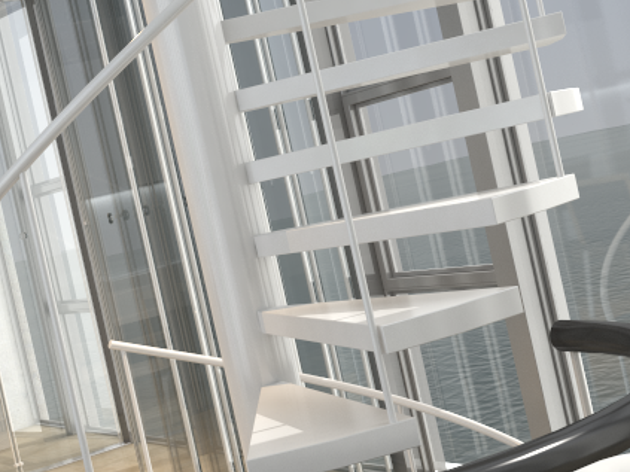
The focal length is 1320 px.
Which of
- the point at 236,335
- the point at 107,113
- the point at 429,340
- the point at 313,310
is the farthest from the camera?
the point at 107,113

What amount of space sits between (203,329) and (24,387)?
2728 mm

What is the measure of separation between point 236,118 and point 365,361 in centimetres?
201

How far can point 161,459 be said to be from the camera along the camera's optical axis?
525 cm

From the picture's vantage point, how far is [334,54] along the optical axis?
5344 millimetres

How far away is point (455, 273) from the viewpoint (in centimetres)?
503

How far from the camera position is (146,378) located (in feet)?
17.1

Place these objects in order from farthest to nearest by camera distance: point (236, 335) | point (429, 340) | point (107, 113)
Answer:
point (107, 113) > point (236, 335) > point (429, 340)

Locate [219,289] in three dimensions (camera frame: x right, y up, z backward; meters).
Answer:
(-0.26, -0.15, -3.58)

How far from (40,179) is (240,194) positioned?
4228 millimetres

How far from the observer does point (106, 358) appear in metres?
7.75

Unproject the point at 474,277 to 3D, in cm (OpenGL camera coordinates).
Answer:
(59, -15, -490)

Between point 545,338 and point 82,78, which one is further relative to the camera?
point 82,78

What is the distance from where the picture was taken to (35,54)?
25.0 ft

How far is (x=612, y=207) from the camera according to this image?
430 cm

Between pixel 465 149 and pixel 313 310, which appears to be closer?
pixel 313 310

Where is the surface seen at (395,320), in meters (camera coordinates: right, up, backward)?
(0.17, -0.18, -2.76)

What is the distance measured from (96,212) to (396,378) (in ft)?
4.57

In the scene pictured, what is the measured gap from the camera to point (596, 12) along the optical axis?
4178mm

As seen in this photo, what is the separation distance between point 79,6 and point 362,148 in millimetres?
1980

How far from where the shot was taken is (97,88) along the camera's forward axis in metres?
2.65

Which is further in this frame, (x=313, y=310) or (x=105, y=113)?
(x=105, y=113)

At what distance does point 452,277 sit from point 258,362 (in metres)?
1.59
